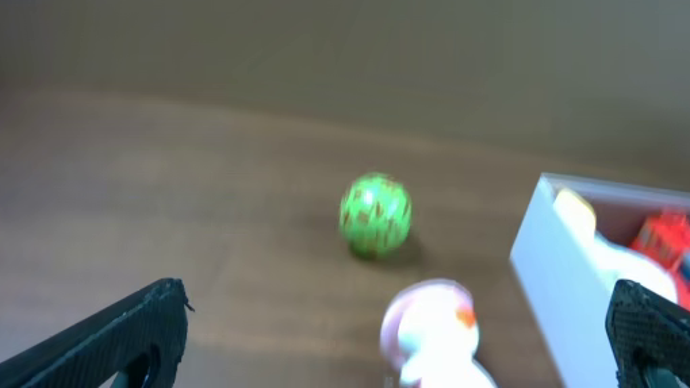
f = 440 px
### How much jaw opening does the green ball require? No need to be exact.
60 millimetres

